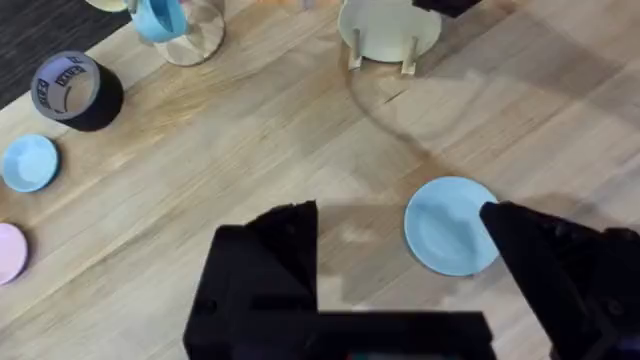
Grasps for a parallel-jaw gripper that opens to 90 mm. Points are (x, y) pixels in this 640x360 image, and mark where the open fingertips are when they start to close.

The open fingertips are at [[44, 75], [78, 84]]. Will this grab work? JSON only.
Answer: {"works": true}

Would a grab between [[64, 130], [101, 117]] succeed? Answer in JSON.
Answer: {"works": false, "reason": "finger_hits_object"}

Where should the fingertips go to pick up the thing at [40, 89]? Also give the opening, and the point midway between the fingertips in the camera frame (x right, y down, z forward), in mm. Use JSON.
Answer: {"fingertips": [[90, 82], [105, 59]], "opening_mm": 37, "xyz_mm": [-296, -152, 492]}

